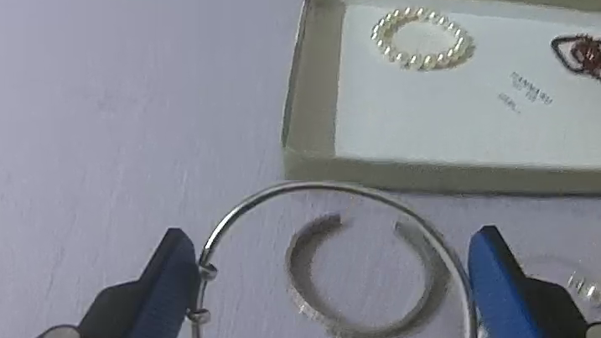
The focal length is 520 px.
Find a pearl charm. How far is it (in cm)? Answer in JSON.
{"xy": [408, 15], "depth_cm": 38.3}
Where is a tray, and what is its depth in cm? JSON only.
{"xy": [505, 121], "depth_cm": 30.5}
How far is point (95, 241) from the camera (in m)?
0.232
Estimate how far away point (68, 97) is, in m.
0.311
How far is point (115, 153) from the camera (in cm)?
27.7
